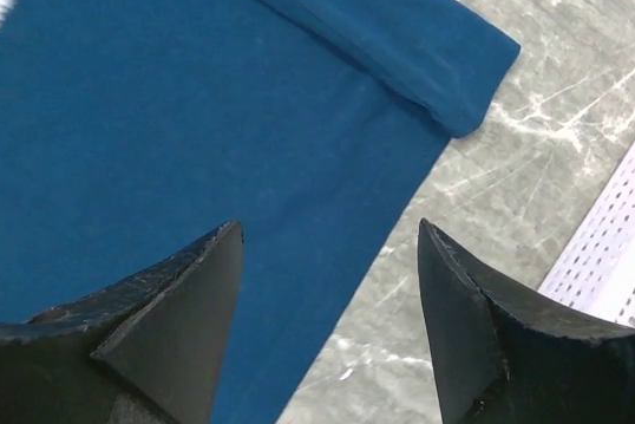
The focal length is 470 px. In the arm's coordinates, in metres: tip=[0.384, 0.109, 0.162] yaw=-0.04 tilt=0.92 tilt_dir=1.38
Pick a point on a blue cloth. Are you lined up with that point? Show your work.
Blue cloth: at (210, 60)
Spot straight below the gripper: (294, 213)
Error right in the picture: about -0.052 m
Error up in the picture: about 0.093 m
Picture right, in the arm's axes = (cos(yaw), sin(yaw)) = (cos(-0.04), sin(-0.04)) = (0.999, -0.040)
Picture up, in the arm's axes = (-sin(yaw), cos(yaw)) = (0.040, 0.999)
Move = error right * picture right + error up * picture up = -0.052 * (0.999, -0.040) + 0.093 * (0.040, 0.999) = (-0.048, 0.095) m
Target = tip + move = (0.384, 0.109) + (-0.048, 0.095) = (0.336, 0.204) m
Length of the move = sqrt((-0.048)^2 + 0.095^2) = 0.106 m
Lined up (within 0.02 m)? 0.106 >= 0.02, so no
